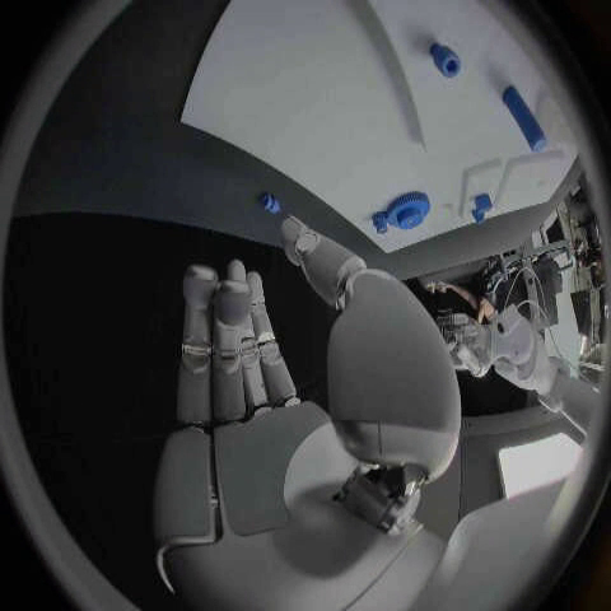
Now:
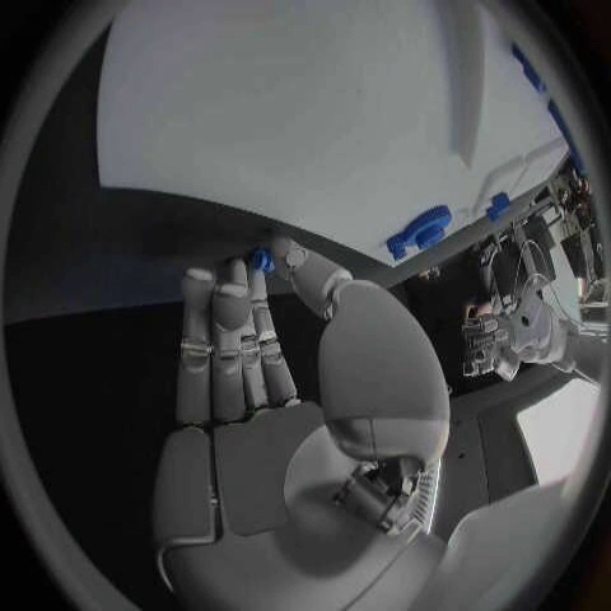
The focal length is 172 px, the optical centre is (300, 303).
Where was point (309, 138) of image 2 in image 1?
[303, 122]
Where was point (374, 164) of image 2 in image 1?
[349, 144]
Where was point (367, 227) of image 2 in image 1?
[352, 196]
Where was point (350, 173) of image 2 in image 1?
[331, 148]
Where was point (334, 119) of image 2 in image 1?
[316, 113]
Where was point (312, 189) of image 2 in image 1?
[306, 154]
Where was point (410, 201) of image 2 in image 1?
[387, 180]
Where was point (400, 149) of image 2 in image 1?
[367, 135]
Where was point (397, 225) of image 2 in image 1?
[381, 202]
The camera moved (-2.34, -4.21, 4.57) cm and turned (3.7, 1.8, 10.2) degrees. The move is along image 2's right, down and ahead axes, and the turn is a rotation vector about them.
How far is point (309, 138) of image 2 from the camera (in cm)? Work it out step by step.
In image 1: (303, 122)
Lens distortion: small
With the camera's turn undone = (303, 122) rotated by (-3.7, -1.8, -10.2) degrees = (268, 146)
Parallax in x = 268 - 309 = -41 px
Pixels from centre = 268 - 300 = -32 px
Depth = (focal length * move right - pixels from centre * move ahead) / parallax = (172 * (-2.34) - (-32) * 4.57) / (-41) = (-402.48 - (-146.24)) / (-41) = -256.24 / (-41) = 6.2 cm
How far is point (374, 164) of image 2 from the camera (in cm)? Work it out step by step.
In image 1: (349, 144)
Lens distortion: too large to triangulate
Estimated depth: about 7.8 cm
